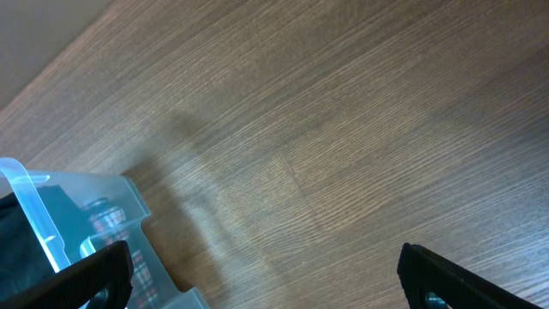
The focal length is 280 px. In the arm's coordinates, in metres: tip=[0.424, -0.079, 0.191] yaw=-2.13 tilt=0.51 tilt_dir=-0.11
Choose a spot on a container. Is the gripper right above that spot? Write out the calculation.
Container: pixel (84, 209)
Going straight down, the gripper lands at: (318, 191)
Gap right in the picture ≈ -0.233 m
Gap up in the picture ≈ -0.020 m
Picture right, in the arm's axes = (cos(yaw), sin(yaw)) = (cos(-2.13), sin(-2.13)) = (-0.531, -0.848)
Picture up, in the arm's axes = (-sin(yaw), cos(yaw)) = (0.848, -0.531)
Move = gap right × picture right + gap up × picture up = -0.233 × (-0.531, -0.848) + (-0.020) × (0.848, -0.531) = (0.107, 0.208) m
Goal = tip + move = (0.424, -0.079) + (0.107, 0.208) = (0.531, 0.129) m
Length of the move = √(0.107² + 0.208²) = 0.234 m
Lined up (within 0.02 m)? 0.234 ≥ 0.02, so no
